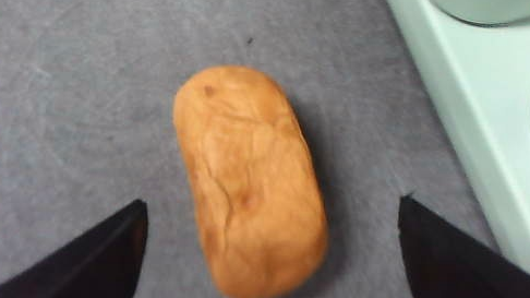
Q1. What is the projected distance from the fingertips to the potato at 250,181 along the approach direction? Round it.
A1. It's 2in.

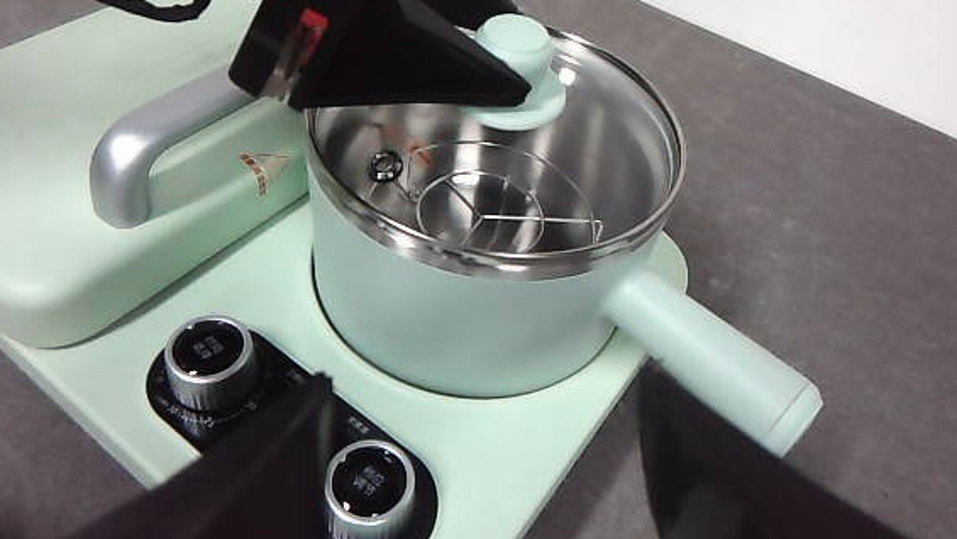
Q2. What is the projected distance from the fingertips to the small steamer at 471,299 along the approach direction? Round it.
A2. It's 6in.

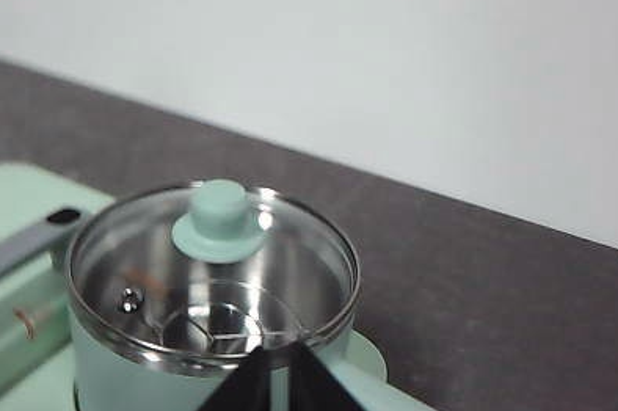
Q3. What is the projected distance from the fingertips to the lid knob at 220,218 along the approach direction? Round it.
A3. It's 9in.

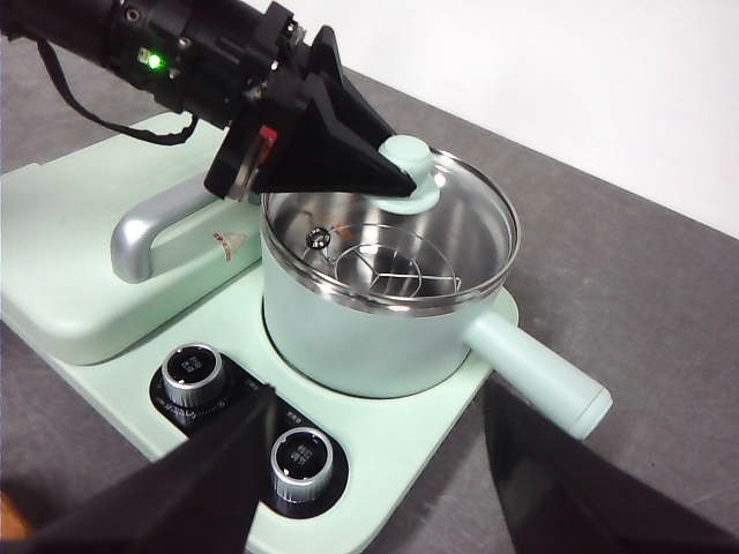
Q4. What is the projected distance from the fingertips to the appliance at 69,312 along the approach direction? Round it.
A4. It's 7in.

